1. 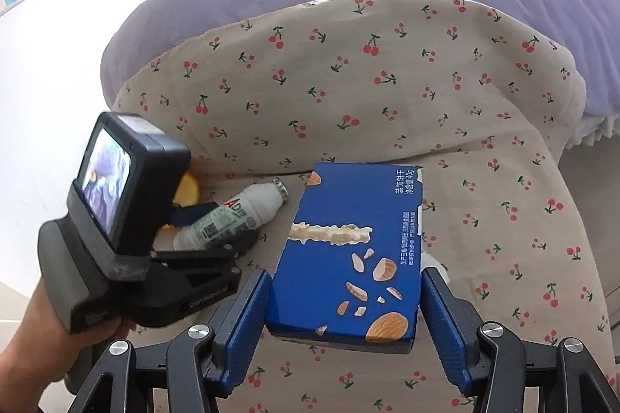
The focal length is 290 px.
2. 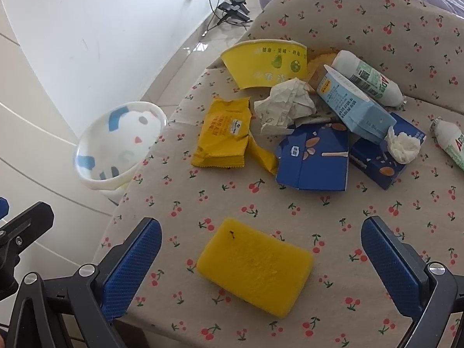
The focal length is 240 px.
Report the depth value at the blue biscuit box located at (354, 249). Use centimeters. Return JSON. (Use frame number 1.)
{"result_cm": 11.7}
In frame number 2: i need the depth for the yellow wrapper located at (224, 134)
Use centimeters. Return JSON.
{"result_cm": 28.5}
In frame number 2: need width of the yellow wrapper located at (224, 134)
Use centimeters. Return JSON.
{"result_cm": 6.0}
